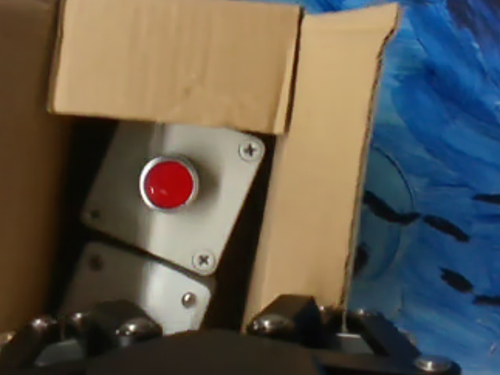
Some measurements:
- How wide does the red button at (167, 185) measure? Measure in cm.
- 2.8 centimeters
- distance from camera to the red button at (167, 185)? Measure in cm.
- 33.6 centimeters
